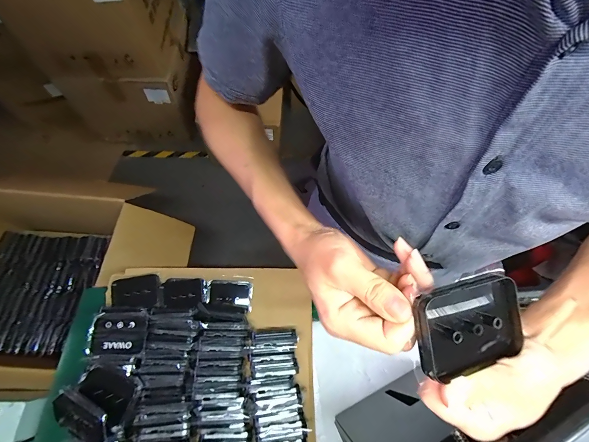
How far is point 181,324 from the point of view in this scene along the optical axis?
1.589ft

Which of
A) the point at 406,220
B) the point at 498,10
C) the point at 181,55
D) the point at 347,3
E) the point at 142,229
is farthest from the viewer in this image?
the point at 181,55

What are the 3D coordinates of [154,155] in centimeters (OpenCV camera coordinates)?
(-80.8, -38.0, 158.9)

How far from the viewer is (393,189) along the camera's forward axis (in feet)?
0.749

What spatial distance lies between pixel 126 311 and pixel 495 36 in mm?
585

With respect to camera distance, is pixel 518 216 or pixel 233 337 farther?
pixel 233 337

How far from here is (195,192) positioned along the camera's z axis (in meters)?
1.483

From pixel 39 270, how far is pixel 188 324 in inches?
27.10

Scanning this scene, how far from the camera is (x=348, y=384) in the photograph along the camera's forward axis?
527 millimetres

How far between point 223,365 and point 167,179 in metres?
1.131

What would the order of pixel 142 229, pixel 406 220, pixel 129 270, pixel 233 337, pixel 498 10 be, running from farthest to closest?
1. pixel 142 229
2. pixel 129 270
3. pixel 233 337
4. pixel 406 220
5. pixel 498 10

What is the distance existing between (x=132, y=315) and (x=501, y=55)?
574mm

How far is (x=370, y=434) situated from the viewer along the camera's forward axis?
16.73 inches

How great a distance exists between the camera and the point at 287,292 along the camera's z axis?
22.21 inches

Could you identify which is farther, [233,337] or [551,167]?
[233,337]

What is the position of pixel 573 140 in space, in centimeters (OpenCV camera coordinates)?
(16.5, -4.8, 16.3)

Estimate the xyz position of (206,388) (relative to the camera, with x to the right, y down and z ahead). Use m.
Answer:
(-0.145, 0.278, 0.456)

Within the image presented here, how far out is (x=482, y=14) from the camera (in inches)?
5.51

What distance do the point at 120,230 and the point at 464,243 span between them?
76.2 centimetres

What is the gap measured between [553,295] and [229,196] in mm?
1536

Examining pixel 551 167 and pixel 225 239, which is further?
pixel 225 239

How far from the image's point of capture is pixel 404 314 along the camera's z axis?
18.9 centimetres

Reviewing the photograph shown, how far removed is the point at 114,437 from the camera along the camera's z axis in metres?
0.417
